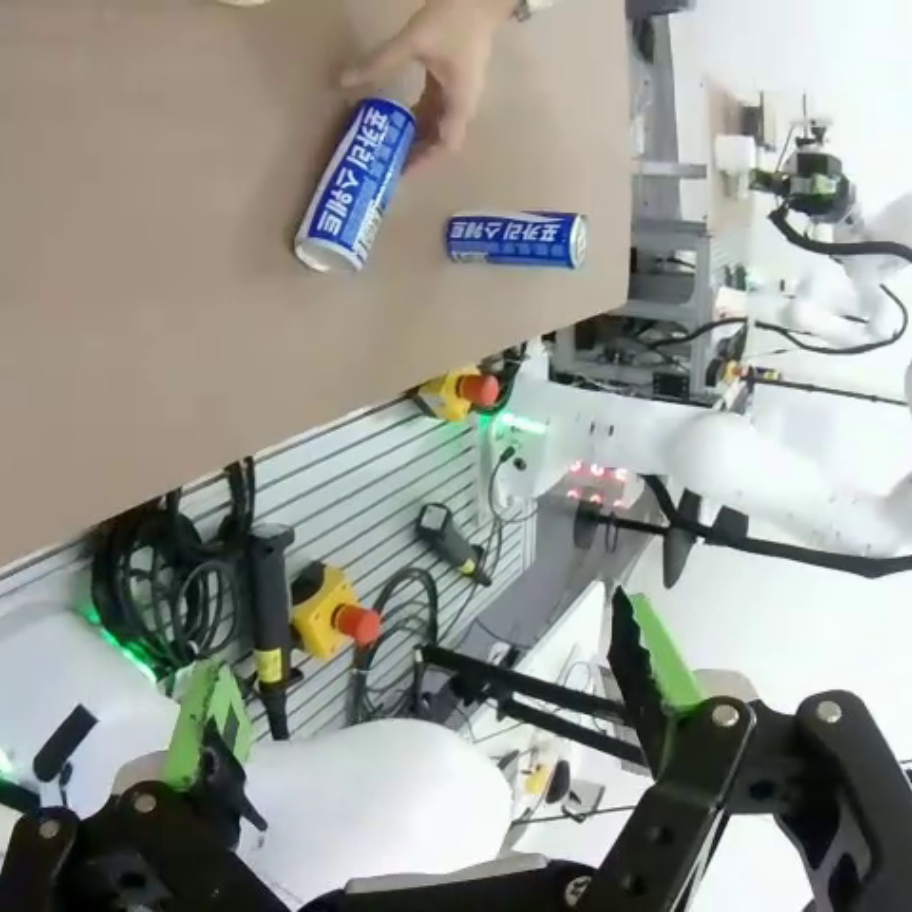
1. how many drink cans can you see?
there are two cans.
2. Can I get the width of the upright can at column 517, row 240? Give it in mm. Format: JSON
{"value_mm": 48}
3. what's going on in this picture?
a hand is holding a blue and white can on a brown table, with another can nearby and white robot arms, cables and yellow boxes with red buttons around it.
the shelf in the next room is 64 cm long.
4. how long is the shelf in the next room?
64 cm
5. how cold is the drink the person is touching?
can't tell from the photo
